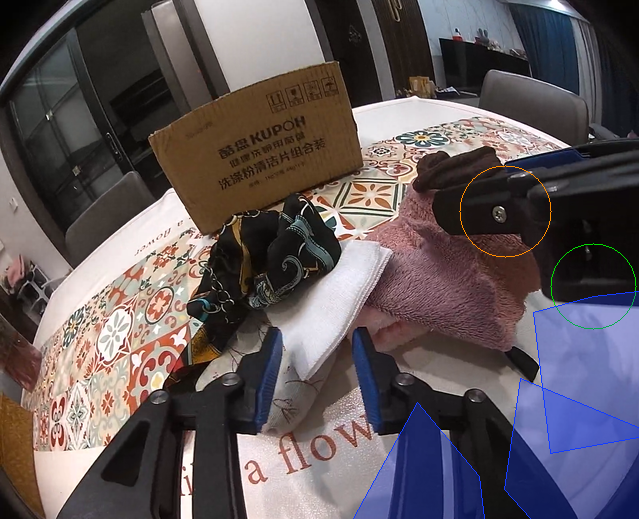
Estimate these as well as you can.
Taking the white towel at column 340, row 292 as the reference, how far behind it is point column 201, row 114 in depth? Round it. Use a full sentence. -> Point column 201, row 114 is farther from the camera than the white towel at column 340, row 292 by 0.07 metres.
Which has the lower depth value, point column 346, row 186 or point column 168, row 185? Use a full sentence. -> Of point column 168, row 185 and point column 346, row 186, the one nearer the lens is point column 346, row 186.
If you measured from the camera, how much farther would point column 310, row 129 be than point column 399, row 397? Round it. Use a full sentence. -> The depth offset of point column 310, row 129 relative to point column 399, row 397 is 0.18 metres.
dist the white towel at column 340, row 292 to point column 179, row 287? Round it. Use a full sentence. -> Taking depth into account, the white towel at column 340, row 292 and point column 179, row 287 are 0.20 metres apart.
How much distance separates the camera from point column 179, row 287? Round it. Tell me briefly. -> Point column 179, row 287 is at a depth of 0.25 metres.
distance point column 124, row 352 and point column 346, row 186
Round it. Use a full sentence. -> Measured point to point, point column 124, row 352 and point column 346, row 186 are 0.33 metres apart.
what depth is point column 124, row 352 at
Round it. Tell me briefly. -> Point column 124, row 352 sits 0.20 metres from the camera.
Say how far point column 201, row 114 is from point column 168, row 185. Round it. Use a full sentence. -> Measured point to point, point column 201, row 114 and point column 168, row 185 are 3.34 metres apart.
